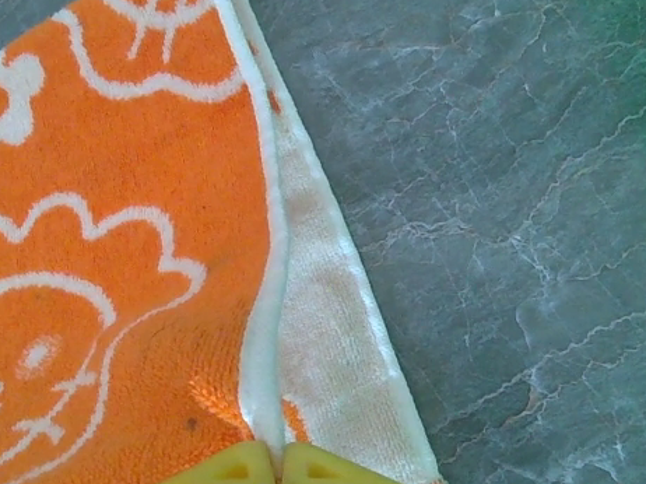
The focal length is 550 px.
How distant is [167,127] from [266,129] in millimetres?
41

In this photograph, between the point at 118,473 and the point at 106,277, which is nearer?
the point at 118,473

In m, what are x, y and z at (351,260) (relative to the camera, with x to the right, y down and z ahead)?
(0.010, 0.007, 0.195)

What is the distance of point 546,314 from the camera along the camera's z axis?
0.181m

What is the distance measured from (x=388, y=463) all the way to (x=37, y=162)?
0.596 feet

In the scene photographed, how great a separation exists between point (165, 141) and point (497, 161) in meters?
0.121

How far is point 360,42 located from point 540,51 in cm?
6.2

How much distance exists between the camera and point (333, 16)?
0.688 ft

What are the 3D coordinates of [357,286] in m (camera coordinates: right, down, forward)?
(0.012, 0.016, 0.194)

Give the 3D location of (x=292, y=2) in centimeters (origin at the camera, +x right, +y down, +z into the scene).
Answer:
(-1.2, -9.3, 21.4)

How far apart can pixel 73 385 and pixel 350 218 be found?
12.0 centimetres

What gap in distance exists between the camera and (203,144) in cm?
20.4

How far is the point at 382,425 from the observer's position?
7.19 inches

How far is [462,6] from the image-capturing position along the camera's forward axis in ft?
0.653

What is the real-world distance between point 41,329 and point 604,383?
0.661ft

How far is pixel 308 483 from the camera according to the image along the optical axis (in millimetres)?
75

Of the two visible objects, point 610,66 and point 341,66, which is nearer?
point 610,66

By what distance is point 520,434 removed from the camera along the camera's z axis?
178mm

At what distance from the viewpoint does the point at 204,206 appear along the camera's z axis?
19.9cm

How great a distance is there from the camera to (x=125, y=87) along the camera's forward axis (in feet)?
0.708

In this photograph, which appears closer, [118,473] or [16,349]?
[118,473]
